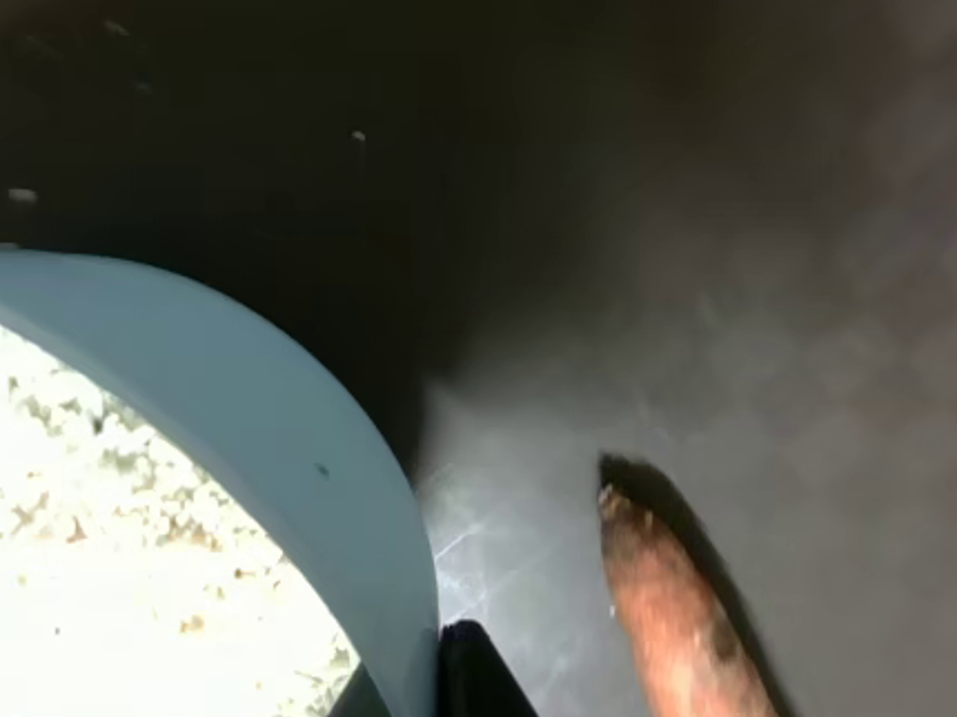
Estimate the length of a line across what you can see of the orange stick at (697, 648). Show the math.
Physical size: about 1.8 cm
Edge pixels: (641, 674), (734, 632)
Size in the image = sqrt((734 - 641)^2 + (674 - 632)^2) = 102 px
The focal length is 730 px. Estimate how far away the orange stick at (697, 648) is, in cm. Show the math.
Distance from the camera = focal length * physical size / size in the image = 730 * 1.8 / 102 = 12.9 cm
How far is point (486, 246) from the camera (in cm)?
11.7
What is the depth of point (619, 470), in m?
0.131
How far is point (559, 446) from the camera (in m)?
0.129
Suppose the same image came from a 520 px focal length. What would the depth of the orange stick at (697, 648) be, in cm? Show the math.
Distance from the camera = focal length * physical size / size in the image = 520 * 1.8 / 102 = 9.2 cm
